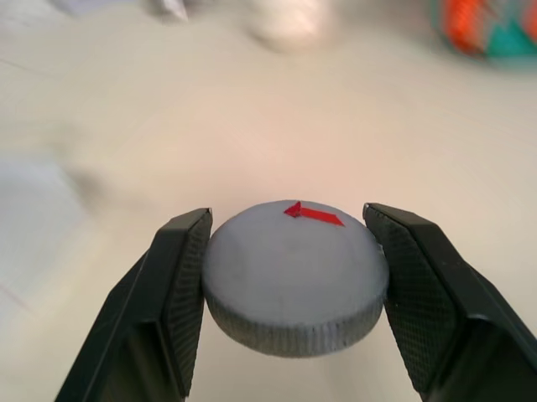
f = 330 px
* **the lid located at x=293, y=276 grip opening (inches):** 1.7
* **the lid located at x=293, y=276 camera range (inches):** 2.9
